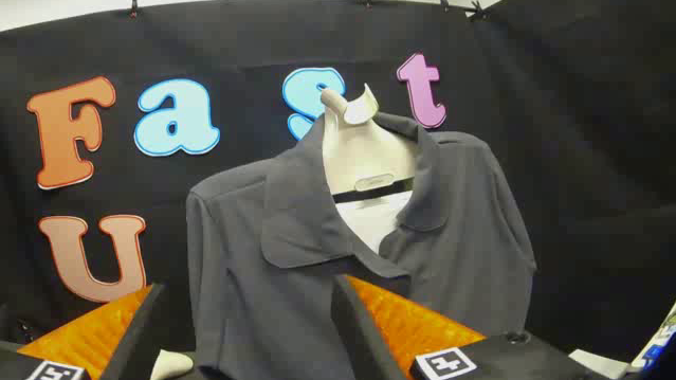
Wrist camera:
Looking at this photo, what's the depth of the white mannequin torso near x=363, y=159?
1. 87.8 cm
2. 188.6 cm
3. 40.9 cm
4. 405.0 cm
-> 3
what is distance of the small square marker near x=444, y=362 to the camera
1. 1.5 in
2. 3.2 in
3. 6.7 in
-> 2
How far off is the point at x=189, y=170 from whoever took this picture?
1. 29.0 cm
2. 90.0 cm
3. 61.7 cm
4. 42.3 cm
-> 2
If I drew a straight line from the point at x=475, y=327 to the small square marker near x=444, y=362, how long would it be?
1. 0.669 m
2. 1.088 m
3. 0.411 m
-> 3
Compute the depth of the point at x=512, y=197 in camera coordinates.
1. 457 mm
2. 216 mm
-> 1
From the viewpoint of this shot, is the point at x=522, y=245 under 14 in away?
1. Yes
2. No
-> 2
